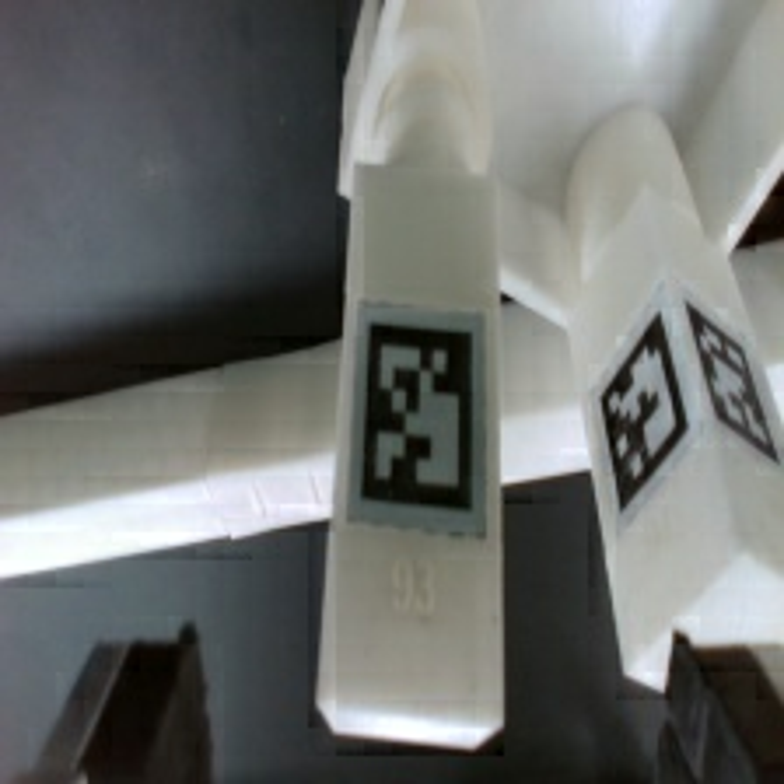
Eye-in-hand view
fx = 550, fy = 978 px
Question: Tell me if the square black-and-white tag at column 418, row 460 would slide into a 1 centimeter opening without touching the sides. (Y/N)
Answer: N

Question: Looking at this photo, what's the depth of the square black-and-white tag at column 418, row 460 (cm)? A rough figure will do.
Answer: 10 centimeters

